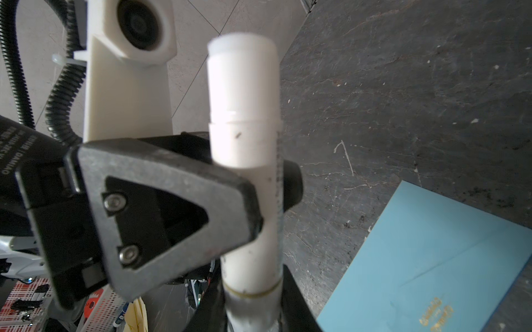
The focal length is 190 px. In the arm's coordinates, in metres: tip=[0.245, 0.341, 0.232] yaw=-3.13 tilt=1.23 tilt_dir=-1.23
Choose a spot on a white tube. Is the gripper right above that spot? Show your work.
White tube: pixel (242, 61)
Where the gripper would land: (252, 272)
Gap right in the picture ≈ 0.052 m, ignoring height (the point only appears left of the landing spot because of the viewpoint)
Gap up in the picture ≈ 0.038 m
Picture right, in the arm's axes = (cos(yaw), sin(yaw)) = (cos(-3.13), sin(-3.13)) = (-1.000, -0.012)
Picture up, in the arm's axes = (-sin(yaw), cos(yaw)) = (0.012, -1.000)
Move = gap right × picture right + gap up × picture up = 0.052 × (-1.000, -0.012) + 0.038 × (0.012, -1.000) = (-0.052, -0.039) m
New position = tip + move = (0.245, 0.341) + (-0.052, -0.039) = (0.193, 0.302) m
Distance to move = √((-0.052)² + (-0.039)²) = 0.065 m
Lined up (within 0.02 m)? 0.065 ≥ 0.02, so no
